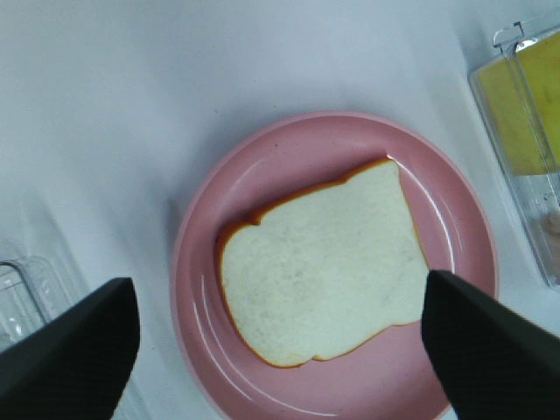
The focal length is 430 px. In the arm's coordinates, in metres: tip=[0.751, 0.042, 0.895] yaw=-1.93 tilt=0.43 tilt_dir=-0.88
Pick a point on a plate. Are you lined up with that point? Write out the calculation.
Plate: pixel (383, 381)
Where the gripper would land: (220, 245)
Offset right in the picture ~ 0.113 m
Offset up in the picture ~ -0.094 m
Picture right, in the arm's axes = (cos(yaw), sin(yaw)) = (cos(-1.93), sin(-1.93)) = (-0.352, -0.936)
Picture up, in the arm's axes = (-sin(yaw), cos(yaw)) = (0.936, -0.352)
Move = offset right * picture right + offset up * picture up = 0.113 * (-0.352, -0.936) + (-0.094) * (0.936, -0.352) = (-0.128, -0.073) m
Goal = tip + move = (0.751, 0.042) + (-0.128, -0.073) = (0.623, -0.031) m
Distance to move = sqrt((-0.128)**2 + (-0.073)**2) = 0.147 m
Lined up (within 0.02 m)? 0.147 >= 0.02, so no
